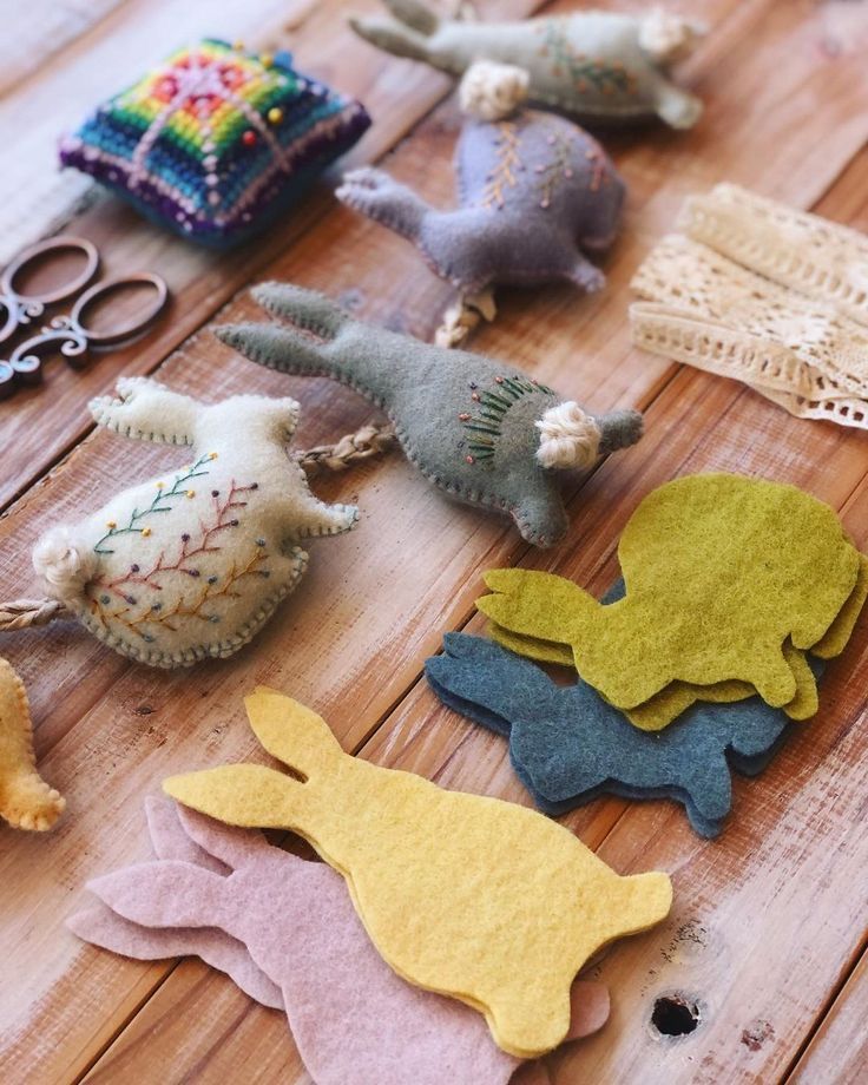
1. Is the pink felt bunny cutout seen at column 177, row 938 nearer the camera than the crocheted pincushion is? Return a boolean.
True
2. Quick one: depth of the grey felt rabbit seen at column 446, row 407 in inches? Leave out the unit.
17.6
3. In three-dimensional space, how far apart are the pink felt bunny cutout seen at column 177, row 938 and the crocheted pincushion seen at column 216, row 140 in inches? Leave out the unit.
8.2
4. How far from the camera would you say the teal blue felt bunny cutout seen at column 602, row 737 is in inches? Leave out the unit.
16.5
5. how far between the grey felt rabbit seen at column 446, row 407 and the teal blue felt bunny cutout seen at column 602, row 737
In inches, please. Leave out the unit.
3.5
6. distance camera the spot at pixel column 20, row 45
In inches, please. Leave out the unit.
21.9
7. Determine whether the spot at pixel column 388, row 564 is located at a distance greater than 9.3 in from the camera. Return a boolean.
True
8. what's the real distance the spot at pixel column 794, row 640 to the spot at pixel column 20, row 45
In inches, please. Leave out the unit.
11.8
